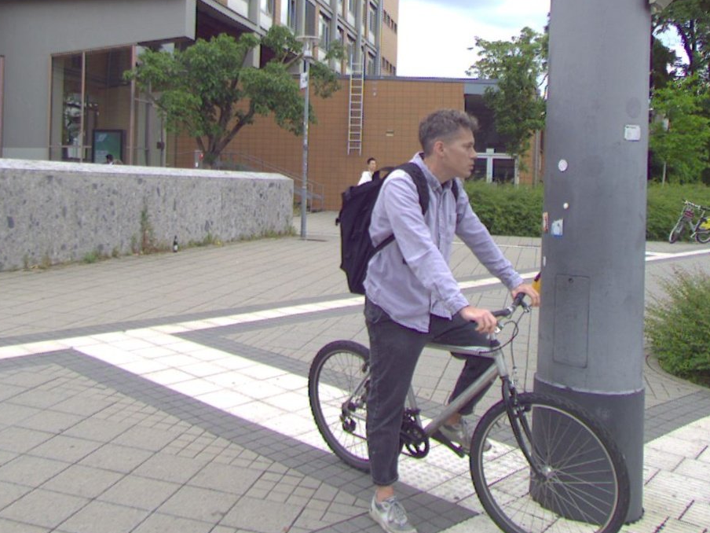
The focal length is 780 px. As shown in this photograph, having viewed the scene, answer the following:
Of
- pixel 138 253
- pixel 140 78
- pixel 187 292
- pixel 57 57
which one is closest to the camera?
pixel 187 292

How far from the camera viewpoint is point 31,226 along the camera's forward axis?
992cm

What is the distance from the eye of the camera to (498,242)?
3.52 m

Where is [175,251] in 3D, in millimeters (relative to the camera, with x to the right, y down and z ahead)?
(-2914, -239, 12503)

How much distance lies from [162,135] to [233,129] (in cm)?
435

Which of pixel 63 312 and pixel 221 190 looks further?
pixel 221 190

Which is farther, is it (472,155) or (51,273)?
(51,273)

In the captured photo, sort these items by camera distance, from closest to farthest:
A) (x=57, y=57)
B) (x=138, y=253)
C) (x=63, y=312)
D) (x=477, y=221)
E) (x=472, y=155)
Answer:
1. (x=472, y=155)
2. (x=477, y=221)
3. (x=63, y=312)
4. (x=138, y=253)
5. (x=57, y=57)

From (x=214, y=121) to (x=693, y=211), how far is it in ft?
49.9

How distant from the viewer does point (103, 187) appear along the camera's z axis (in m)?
11.2

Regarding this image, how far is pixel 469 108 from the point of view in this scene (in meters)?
3.21

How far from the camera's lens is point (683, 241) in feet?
65.7

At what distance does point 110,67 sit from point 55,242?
1031 inches

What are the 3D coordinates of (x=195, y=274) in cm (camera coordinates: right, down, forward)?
(-206, 10, 998)

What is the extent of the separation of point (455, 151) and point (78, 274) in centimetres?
739

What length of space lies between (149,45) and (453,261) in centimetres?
2672

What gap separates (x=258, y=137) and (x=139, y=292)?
22.1 meters

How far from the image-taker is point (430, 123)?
10.6 feet

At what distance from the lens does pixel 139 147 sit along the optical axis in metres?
27.7

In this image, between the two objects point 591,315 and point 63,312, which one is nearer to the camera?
point 63,312

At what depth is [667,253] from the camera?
16345mm

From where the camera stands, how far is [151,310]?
7.46 metres

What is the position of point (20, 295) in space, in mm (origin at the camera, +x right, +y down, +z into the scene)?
(-3416, 286, 7818)
